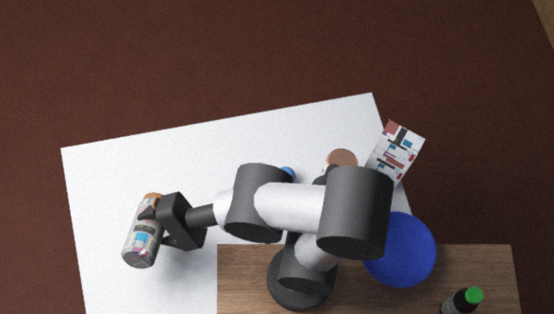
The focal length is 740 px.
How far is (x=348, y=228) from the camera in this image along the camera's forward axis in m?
1.05

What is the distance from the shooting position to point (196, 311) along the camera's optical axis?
146.7 centimetres

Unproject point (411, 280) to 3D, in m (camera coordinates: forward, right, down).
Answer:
(1.513, 0.274, 0.252)

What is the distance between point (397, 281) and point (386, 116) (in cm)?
98.5

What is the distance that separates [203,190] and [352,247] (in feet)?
1.82

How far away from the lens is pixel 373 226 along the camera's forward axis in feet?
3.49

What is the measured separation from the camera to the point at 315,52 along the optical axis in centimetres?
248.5

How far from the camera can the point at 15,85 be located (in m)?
2.33

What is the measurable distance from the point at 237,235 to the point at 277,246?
24.2 cm

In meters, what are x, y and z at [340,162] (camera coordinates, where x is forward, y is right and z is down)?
(1.492, 0.127, 0.010)

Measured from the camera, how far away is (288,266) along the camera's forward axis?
131.2cm

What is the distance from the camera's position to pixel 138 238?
134.9 cm

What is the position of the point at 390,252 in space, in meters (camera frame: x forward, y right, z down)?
(1.551, 0.237, 0.201)

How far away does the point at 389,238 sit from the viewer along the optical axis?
1.56 m

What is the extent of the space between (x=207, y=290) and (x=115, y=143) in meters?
0.38

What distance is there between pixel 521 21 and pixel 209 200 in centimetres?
156.5

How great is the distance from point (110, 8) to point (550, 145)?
152.2cm

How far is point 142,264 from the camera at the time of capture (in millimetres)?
1359
